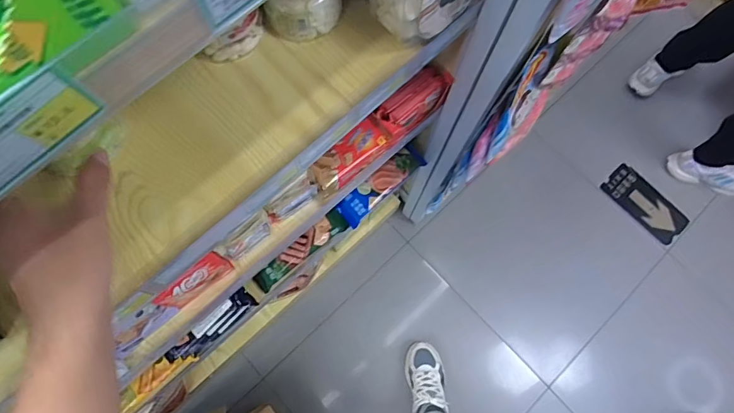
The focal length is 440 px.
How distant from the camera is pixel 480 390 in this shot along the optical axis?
194.1cm

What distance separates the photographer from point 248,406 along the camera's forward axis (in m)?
1.281

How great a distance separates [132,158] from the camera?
44.3 centimetres

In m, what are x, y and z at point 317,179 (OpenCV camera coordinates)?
(-0.072, -0.040, 0.642)

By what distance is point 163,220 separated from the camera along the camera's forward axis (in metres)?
0.431

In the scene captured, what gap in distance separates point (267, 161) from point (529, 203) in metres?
1.650

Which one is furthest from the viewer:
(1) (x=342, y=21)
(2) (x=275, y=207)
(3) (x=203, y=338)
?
(3) (x=203, y=338)

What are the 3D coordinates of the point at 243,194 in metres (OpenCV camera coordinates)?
(-0.125, -0.013, 0.447)

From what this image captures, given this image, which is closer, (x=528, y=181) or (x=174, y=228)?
(x=174, y=228)

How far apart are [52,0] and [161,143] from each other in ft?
0.976

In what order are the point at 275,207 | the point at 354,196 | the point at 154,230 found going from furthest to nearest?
1. the point at 354,196
2. the point at 275,207
3. the point at 154,230

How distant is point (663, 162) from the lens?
1562 mm

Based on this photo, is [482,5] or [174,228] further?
[482,5]

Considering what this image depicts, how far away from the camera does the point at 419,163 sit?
3.225 feet

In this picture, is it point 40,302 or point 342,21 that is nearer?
point 40,302

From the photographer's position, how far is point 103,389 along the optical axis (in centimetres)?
27.3

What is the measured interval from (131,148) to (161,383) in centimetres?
57.3

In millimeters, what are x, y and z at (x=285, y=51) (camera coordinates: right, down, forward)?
(-90, -171, 485)

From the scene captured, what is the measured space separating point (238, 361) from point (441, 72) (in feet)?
3.353

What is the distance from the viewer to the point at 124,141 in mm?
441

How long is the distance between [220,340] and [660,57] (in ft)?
5.454

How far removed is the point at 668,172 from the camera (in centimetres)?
155.4

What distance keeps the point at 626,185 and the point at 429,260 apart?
1050 millimetres
